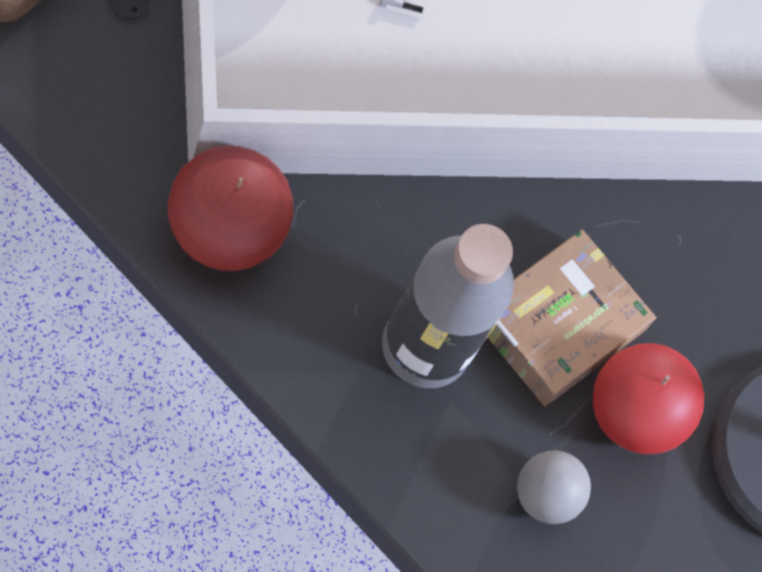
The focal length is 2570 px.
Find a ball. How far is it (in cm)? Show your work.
Location: (553, 487)
Edges: (528, 461), (579, 512)
Span in pixels = √((579 - 528)² + (512 - 461)²) = 72 px
True span ≈ 4.2 cm
Distance from the camera = focal length · true span / span in pixels = 2570 · 4.2 / 72 = 149.9 cm
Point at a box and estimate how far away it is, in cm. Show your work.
Location: (568, 317)
Edges: (508, 362), (618, 273)
Span in pixels = √((618 - 508)² + (362 - 273)²) = 141 px
True span ≈ 8.7 cm
Distance from the camera = focal length · true span / span in pixels = 2570 · 8.7 / 141 = 158.6 cm
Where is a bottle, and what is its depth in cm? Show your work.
Location: (450, 307)
Edges: (411, 280), (492, 329)
Span in pixels = √((492 - 411)² + (329 - 280)²) = 95 px
True span ≈ 5.3 cm
Distance from the camera = focal length · true span / span in pixels = 2570 · 5.3 / 95 = 143.4 cm
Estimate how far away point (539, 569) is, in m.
1.509
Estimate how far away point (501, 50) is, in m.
1.622
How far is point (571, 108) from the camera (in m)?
1.617
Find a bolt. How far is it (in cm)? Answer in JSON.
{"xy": [402, 5], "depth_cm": 161.2}
